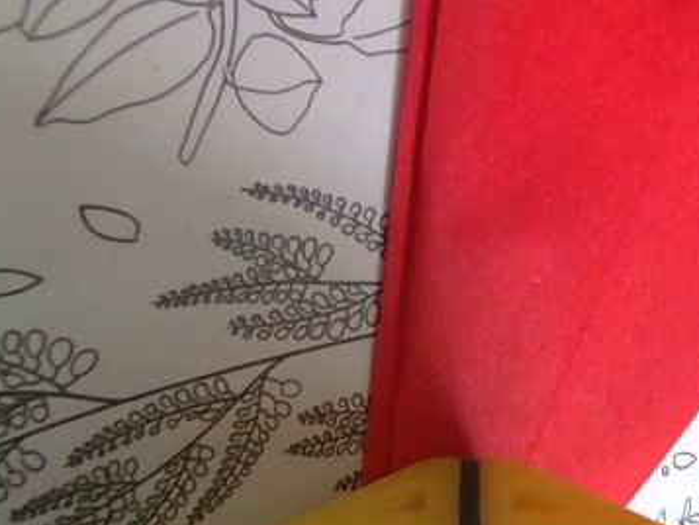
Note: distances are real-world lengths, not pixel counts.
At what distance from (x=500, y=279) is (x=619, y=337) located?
0.076 feet

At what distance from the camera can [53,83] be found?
0.069m

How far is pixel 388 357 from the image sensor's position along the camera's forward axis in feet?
0.291

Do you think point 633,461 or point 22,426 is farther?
point 633,461

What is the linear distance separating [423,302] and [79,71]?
0.140 feet

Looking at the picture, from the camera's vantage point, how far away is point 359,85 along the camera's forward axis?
3.19 inches

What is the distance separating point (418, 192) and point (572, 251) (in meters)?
0.024

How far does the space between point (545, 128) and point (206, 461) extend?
0.053 metres

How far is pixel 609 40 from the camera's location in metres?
0.091

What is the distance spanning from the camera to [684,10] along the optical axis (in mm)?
95

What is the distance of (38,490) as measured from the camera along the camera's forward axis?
0.076 metres

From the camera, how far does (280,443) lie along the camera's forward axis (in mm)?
85

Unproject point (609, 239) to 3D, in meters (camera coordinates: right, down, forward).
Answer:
(0.034, -0.003, 0.098)

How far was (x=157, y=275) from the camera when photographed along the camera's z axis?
0.076 metres

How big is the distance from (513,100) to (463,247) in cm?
1.8

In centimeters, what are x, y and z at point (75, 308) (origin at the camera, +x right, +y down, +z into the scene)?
(-2.5, 0.4, 7.4)

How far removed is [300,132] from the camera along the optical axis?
7.9cm

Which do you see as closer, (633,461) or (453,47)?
(453,47)

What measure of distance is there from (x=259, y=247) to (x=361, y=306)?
14 mm

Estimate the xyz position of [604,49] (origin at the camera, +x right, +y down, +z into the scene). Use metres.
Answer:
(0.032, -0.027, 0.091)

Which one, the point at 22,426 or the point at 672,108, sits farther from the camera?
the point at 672,108
